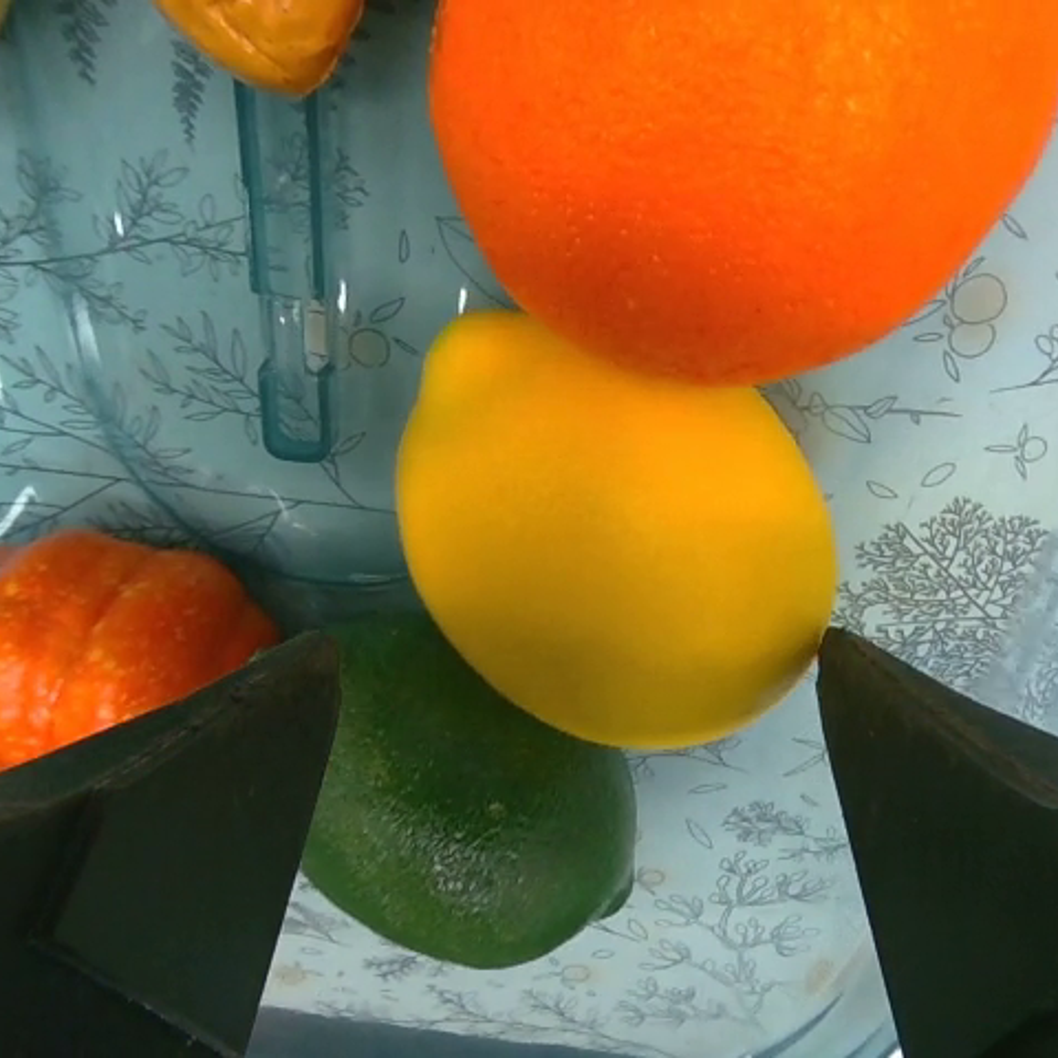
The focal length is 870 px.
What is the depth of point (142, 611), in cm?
16.5
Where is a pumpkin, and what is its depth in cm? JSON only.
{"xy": [38, 644], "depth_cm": 15.6}
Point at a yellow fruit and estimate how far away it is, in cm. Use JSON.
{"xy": [620, 541], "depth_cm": 12.4}
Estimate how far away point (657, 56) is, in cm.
8.2
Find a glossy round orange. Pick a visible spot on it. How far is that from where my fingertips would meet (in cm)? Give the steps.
Where the fingertips would meet: at (576, 650), depth ~ 14.9 cm
Glossy round orange: at (719, 188), depth ~ 8.7 cm
Forward = object depth - fingertip depth = 8.7 - 14.9 = -6.2 cm
Right of the fingertips ~ 1.5 cm
Down from the fingertips ~ -5.4 cm
Distance = sqrt(forward**2 + right**2 + down**2) = sqrt((-6.2)**2 + 1.5**2 + (-5.4)**2) = 8.4 cm
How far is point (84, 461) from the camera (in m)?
0.188
